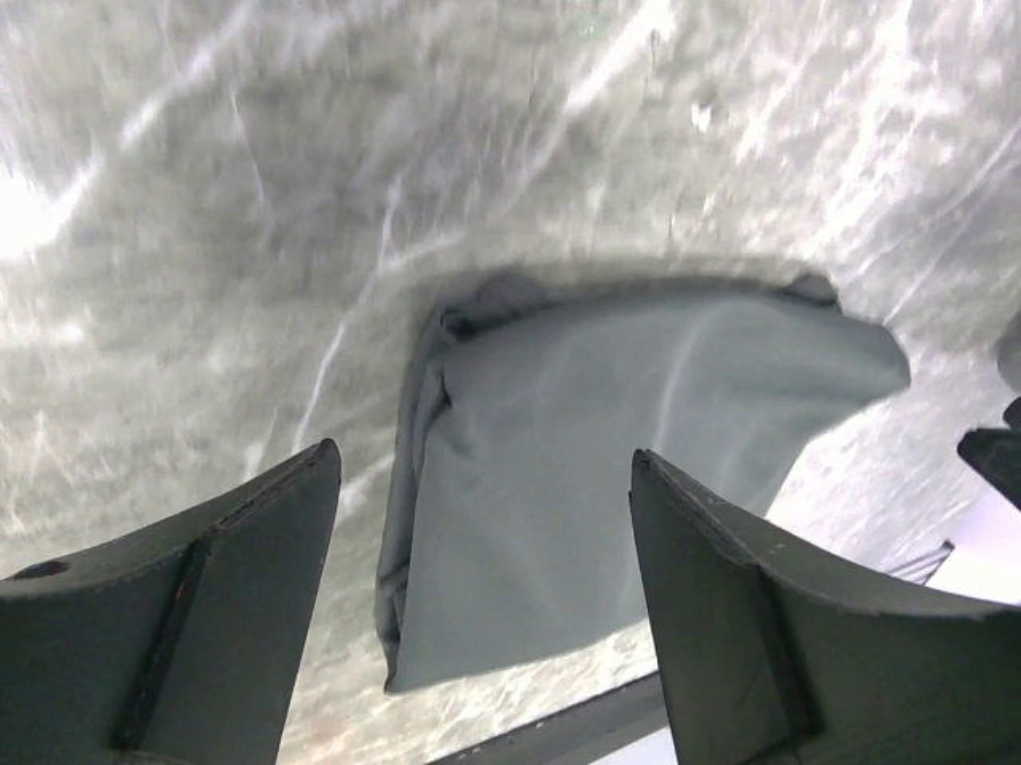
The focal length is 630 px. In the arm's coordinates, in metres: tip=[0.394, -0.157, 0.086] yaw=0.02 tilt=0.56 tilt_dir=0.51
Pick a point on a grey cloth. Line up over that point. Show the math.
Grey cloth: pixel (536, 389)
Where the gripper would land: (381, 324)
Offset right in the image ≈ 0.045 m
Offset up in the image ≈ -0.027 m
Image right, in the arm's axes = (cos(yaw), sin(yaw)) = (cos(0.02), sin(0.02)) = (1.000, 0.020)
Image up, in the arm's axes = (-sin(yaw), cos(yaw)) = (-0.020, 1.000)
Move = offset right × image right + offset up × image up = 0.045 × (1.000, 0.020) + (-0.027) × (-0.020, 1.000) = (0.046, -0.026) m
Target = tip + move = (0.394, -0.157) + (0.046, -0.026) = (0.440, -0.183) m
Length of the move = √(0.046² + (-0.026)²) = 0.053 m
Lined up to begin with (within 0.02 m)? 0.053 ≥ 0.02, so no
